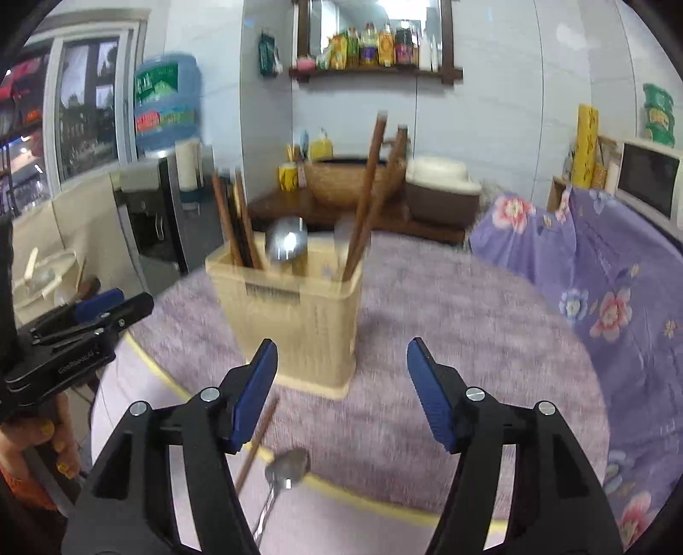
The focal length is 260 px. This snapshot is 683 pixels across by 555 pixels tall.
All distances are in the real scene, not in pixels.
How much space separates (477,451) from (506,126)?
49.21 inches

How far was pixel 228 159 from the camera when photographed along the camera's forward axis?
2.897ft

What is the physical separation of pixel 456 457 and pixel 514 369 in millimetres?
157

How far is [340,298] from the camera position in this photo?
19.3 cm

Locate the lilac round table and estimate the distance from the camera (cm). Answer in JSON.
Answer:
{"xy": [427, 325], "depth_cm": 37.6}

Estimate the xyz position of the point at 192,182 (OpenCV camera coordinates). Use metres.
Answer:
(-0.506, -0.313, 0.741)

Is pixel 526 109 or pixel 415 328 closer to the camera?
pixel 415 328

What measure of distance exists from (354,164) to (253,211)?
1.517 ft

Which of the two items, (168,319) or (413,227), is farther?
(413,227)

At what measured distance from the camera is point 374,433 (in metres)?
0.237

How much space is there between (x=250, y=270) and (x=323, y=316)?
0.113 metres

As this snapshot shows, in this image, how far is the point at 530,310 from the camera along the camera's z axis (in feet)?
1.249

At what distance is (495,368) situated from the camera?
29.3cm

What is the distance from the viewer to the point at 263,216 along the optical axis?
0.888 metres

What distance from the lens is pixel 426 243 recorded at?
61.4 cm

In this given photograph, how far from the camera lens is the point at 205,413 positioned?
0.062m

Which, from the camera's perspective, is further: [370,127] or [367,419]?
[370,127]

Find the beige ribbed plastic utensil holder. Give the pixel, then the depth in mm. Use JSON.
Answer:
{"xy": [295, 316], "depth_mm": 218}

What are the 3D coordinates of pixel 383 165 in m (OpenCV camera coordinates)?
(0.166, -0.445, 0.987)
